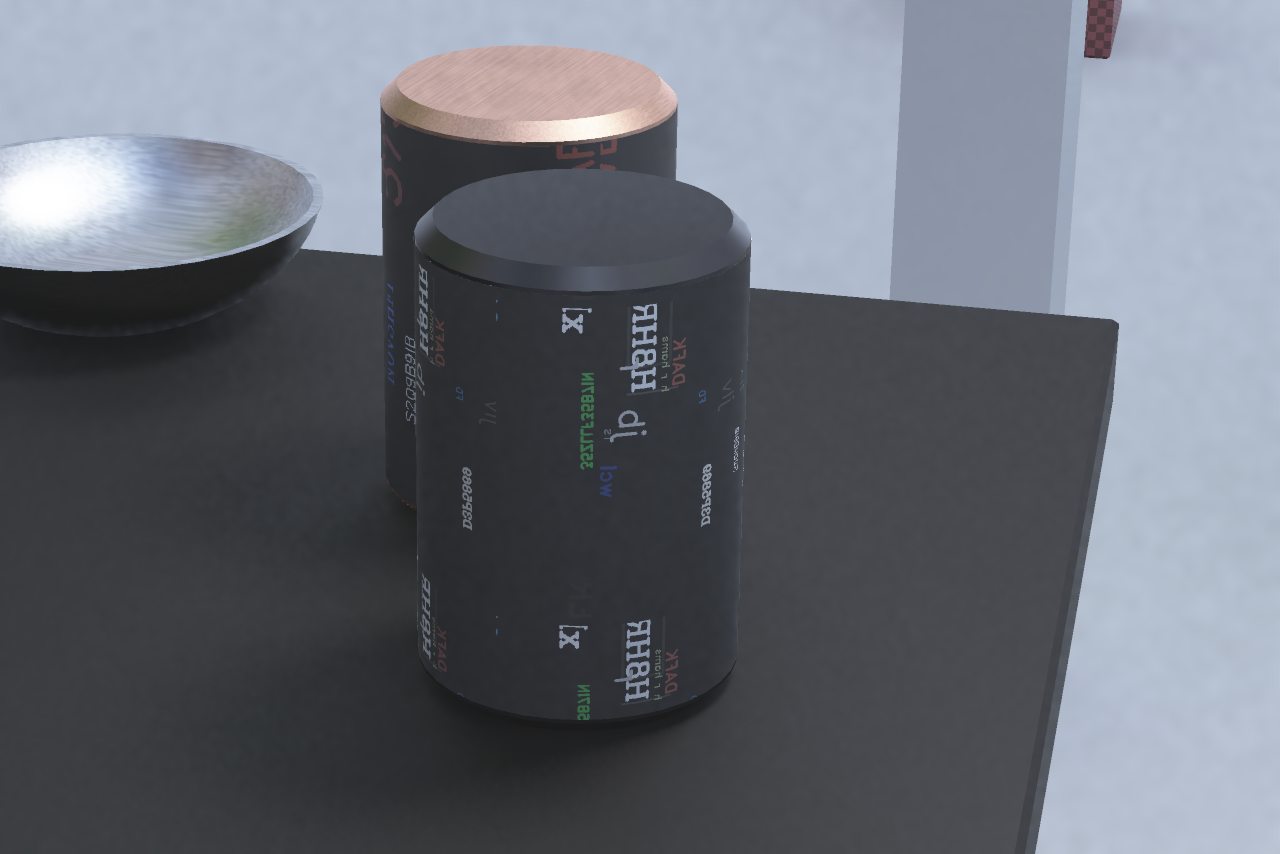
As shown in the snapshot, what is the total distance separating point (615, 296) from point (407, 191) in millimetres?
127

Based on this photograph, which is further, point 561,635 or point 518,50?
point 518,50

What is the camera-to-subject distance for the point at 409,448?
796 millimetres

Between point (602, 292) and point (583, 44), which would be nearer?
point (602, 292)

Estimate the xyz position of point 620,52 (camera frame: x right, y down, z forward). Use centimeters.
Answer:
(-2.3, -45.1, 378.4)

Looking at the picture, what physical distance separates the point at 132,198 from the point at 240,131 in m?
2.512

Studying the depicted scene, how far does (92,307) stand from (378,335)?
0.285 ft

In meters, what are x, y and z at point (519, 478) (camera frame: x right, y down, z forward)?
(-0.026, 0.011, 0.675)

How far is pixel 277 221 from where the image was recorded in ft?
3.146

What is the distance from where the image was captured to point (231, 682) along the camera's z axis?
28.32 inches

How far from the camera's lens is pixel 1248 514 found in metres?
2.565

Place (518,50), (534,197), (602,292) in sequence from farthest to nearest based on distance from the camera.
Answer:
(518,50), (534,197), (602,292)

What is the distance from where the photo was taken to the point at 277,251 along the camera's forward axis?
35.62 inches

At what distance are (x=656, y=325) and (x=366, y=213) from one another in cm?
258.0

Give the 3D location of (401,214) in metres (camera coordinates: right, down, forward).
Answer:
(-0.059, -0.052, 0.774)

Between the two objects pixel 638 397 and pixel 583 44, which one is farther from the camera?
pixel 583 44

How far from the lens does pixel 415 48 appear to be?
3.784m

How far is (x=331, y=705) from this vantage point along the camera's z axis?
2.329ft

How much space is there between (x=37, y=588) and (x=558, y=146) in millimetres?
166

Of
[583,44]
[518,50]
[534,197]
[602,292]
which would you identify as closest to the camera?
[602,292]

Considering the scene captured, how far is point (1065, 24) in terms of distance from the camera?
6.461 feet

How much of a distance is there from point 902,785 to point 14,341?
13.73 inches

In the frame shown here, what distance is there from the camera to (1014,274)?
2038mm
